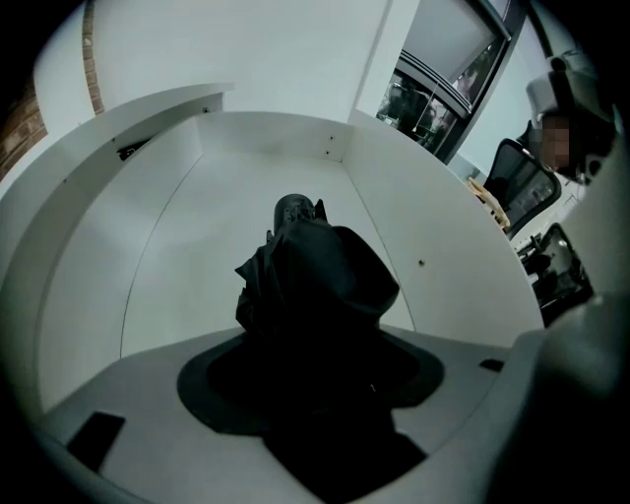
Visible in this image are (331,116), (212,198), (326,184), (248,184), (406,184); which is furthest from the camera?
(331,116)

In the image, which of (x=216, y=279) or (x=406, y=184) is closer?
(x=216, y=279)

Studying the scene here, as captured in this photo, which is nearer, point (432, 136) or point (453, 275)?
point (453, 275)

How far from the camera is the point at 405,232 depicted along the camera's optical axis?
147 millimetres

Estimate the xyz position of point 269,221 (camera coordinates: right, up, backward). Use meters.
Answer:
(-0.052, 0.034, -0.161)

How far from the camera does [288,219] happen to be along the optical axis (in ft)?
0.39

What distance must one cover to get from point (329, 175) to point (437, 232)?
0.20 metres

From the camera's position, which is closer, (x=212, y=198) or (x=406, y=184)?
(x=406, y=184)

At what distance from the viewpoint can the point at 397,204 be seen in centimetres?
15.6

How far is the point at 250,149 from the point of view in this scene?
233 mm

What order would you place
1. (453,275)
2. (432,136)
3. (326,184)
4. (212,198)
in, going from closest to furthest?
(453,275)
(212,198)
(326,184)
(432,136)

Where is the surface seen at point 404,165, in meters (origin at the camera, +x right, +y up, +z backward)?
(0.100, 0.098, -0.139)

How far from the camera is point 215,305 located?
0.10m

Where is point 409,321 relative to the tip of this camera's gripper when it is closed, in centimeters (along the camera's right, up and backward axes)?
(8.9, -1.9, -2.1)

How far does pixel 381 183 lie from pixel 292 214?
136 mm

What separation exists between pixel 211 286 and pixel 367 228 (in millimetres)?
189

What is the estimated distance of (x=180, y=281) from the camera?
104mm

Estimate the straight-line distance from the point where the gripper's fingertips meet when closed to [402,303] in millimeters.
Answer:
90

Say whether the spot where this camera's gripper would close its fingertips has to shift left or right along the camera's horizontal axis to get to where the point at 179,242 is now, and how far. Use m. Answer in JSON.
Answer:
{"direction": "left", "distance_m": 0.148}

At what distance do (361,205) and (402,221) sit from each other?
0.268 feet

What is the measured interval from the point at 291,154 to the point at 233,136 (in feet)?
0.37

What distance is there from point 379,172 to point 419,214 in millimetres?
90

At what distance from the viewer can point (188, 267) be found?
11.2cm

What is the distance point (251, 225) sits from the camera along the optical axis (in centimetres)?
15.2

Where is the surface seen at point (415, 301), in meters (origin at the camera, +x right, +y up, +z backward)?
(0.103, -0.051, -0.131)

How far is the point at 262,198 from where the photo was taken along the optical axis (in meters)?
0.18
